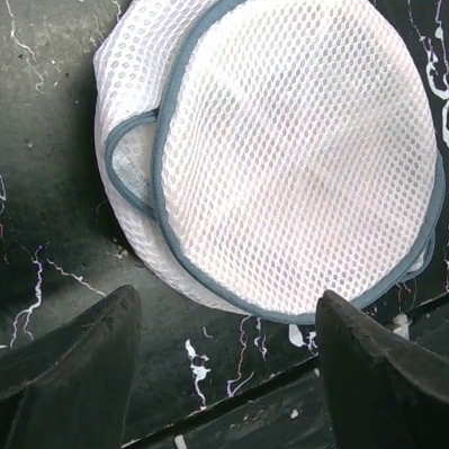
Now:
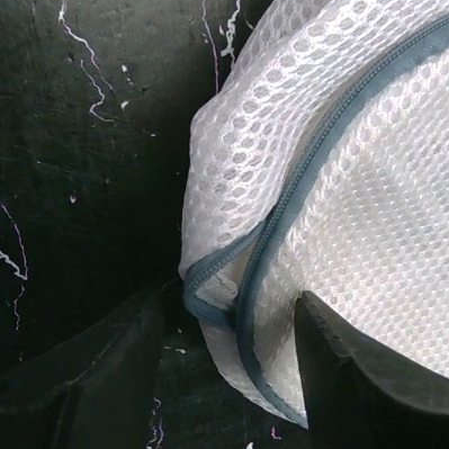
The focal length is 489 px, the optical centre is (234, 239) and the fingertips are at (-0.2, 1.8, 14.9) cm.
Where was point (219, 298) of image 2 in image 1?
[133, 182]
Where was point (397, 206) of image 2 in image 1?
[241, 115]
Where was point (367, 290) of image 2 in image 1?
[242, 186]
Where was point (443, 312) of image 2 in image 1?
[299, 201]
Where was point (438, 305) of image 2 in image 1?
[293, 196]
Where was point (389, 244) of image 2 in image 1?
[246, 148]
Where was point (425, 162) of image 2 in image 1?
[248, 81]
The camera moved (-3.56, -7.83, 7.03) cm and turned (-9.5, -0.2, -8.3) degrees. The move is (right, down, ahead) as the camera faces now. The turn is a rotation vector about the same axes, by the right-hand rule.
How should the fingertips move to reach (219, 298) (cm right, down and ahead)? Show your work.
Same point in image 1: (133, 182)
Lens distortion: small
Without the rotation = (133, 182) rotated by (9.5, 0.2, 8.3) degrees = (147, 83)
Shift in y = 83 − 298 = -215 px
Pixels from centre = 83 − 239 = -156 px
Depth = (focal length × move down − pixels from centre × move ahead) / shift = (489 × (-7.83) − (-156) × 7.03) / (-215) = (-3828.87 − (-1096.68)) / (-215) = -2732.19 / (-215) = 12.7 cm
Right of the camera = (x − centre x) × depth / focal length = (219 − 234) × 12.7 / 489 = -0.4 cm
Down from the camera = (y − centre y) × depth / focal length = (298 − 239) × 12.7 / 489 = 1.5 cm
Offset = (right, down, depth) − fingertips = (-0.4, 1.5, 12.7) − (-0.2, 1.8, 14.9) = (-0.2, -0.3, -2.2) cm
Between the fingers? no
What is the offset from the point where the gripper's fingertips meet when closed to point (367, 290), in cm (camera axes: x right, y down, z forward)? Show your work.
Same point in image 1: (242, 186)
Lens distortion: small
Without the rotation = (242, 186) rotated by (9.5, 0.2, 8.3) degrees = (258, 104)
Shift in y = 104 − 290 = -186 px
Pixels from centre = 104 − 239 = -135 px
Depth = (focal length × move down − pixels from centre × move ahead) / shift = (489 × (-7.83) − (-135) × 7.03) / (-186) = (-3828.87 − (-949.05)) / (-186) = -2879.82 / (-186) = 15.5 cm
Right of the camera = (x − centre x) × depth / focal length = (367 − 234) × 15.5 / 489 = 4.2 cm
Down from the camera = (y − centre y) × depth / focal length = (290 − 239) × 15.5 / 489 = 1.6 cm
Offset = (right, down, depth) − fingertips = (4.2, 1.6, 15.5) − (-0.2, 1.8, 14.9) = (4.4, -0.2, 0.6) cm
Between the fingers? maybe
